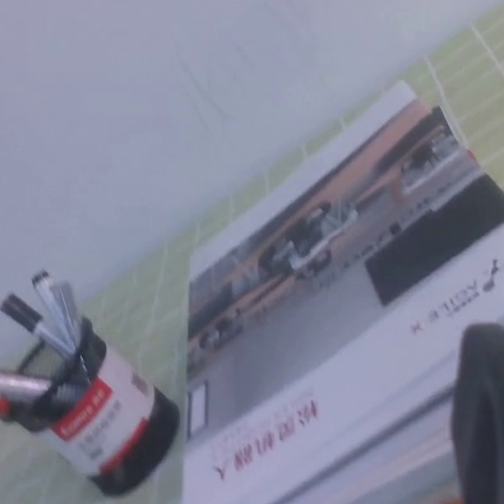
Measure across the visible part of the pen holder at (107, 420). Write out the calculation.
Real size ≈ 12.9 cm
Edge pixels: (29, 354), (150, 472)
Size in pixels = sqrt((150 - 29)^2 + (472 - 354)^2) = 169 px
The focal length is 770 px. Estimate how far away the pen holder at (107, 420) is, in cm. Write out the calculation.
Distance = focal length * real size / size in pixels = 770 * 12.9 / 169 = 58.8 cm
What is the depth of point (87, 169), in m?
0.820
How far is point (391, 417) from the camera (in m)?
0.326
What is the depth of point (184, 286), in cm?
74.8
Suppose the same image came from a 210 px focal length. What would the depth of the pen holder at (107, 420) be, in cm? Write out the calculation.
Distance = focal length * real size / size in pixels = 210 * 12.9 / 169 = 16.0 cm
